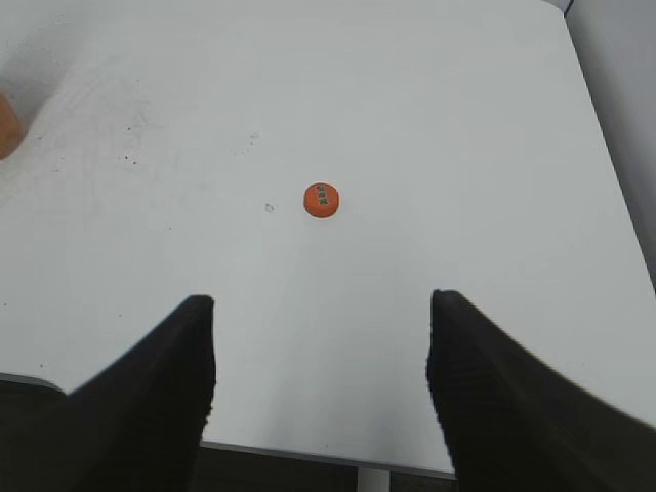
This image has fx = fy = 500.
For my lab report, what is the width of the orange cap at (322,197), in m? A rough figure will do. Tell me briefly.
The breadth of the orange cap at (322,197) is about 0.03 m.
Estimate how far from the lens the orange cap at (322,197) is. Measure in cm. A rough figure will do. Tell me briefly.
The orange cap at (322,197) is at a depth of 41 cm.
